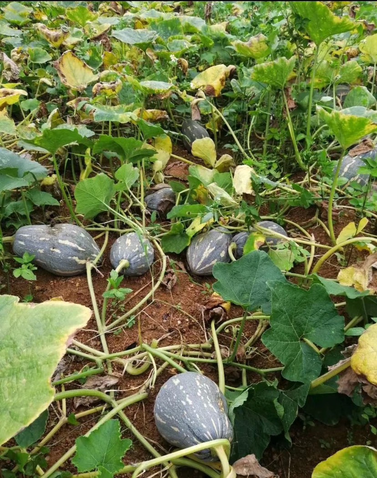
### is the pumpkin at 191,412 over 0.9 ft wide
No.

### Does the width of the large green leaf at 301,328 exceed 0.3 ft?
Yes.

